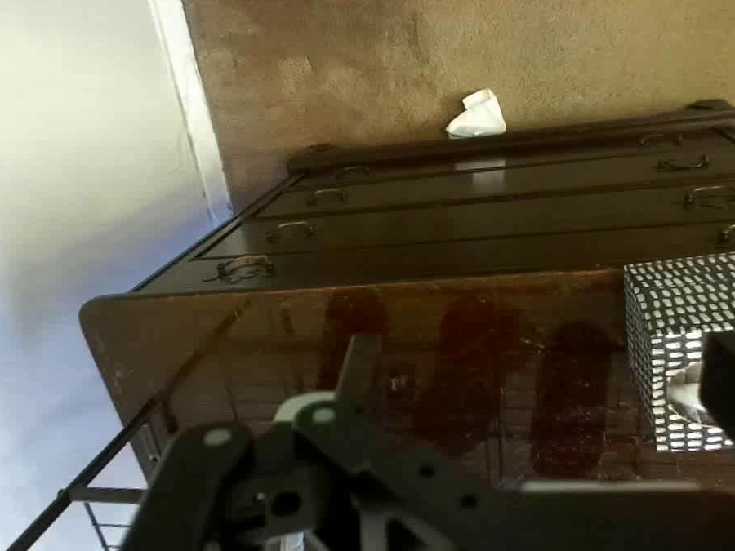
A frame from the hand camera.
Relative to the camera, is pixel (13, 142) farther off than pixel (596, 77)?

No

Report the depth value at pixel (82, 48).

111.8 cm

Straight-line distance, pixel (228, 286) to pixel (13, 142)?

52.1 cm

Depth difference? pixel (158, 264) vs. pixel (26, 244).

31.1 cm

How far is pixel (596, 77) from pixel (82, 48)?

96.4 cm

